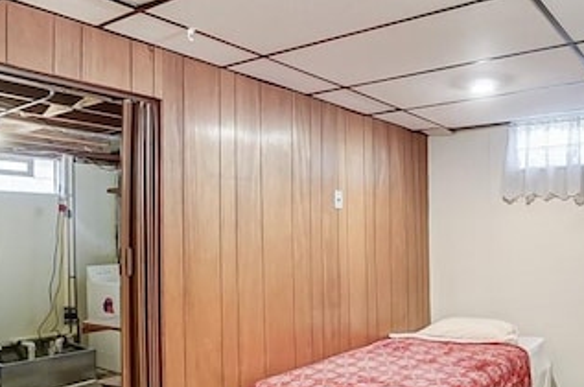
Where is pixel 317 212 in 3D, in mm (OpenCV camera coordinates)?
(195, 139, 3802)

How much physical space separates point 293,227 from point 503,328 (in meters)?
1.77

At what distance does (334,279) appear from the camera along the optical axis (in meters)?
3.89

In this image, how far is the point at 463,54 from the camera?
2.77 meters

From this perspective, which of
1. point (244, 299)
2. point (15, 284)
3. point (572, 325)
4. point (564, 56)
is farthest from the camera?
point (15, 284)

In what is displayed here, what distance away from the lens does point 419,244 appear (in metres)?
4.80

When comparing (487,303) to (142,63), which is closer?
(142,63)

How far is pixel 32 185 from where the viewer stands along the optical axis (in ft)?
22.3

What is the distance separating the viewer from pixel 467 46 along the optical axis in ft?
8.74

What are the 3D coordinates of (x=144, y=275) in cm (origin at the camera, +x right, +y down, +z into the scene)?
(-69, 41, 284)

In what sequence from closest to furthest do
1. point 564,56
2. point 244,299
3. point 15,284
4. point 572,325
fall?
1. point 564,56
2. point 244,299
3. point 572,325
4. point 15,284

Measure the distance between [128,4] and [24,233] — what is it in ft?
16.1

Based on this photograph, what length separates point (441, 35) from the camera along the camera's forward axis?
254 centimetres

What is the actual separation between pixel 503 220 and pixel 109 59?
3195mm

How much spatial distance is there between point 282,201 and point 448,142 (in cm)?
204

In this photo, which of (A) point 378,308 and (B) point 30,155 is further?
(B) point 30,155

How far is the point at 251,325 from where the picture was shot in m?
3.28

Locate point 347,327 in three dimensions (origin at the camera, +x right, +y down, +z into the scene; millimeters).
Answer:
(415, 986, 3949)

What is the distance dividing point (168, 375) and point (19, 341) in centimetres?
429

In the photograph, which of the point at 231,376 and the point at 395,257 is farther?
the point at 395,257

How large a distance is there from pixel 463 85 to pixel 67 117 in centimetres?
310

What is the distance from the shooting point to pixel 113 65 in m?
2.78

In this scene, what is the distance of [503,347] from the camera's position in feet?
11.8
